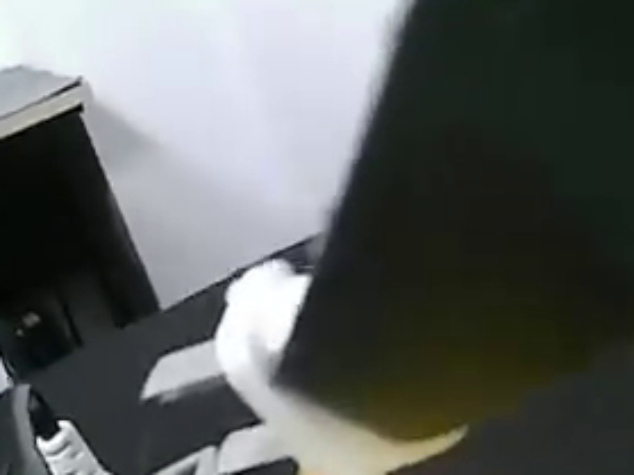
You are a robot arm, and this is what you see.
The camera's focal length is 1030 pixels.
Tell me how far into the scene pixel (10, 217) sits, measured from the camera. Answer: 145 centimetres.
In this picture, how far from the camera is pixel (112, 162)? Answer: 154 centimetres.
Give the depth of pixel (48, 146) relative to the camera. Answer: 145 centimetres.
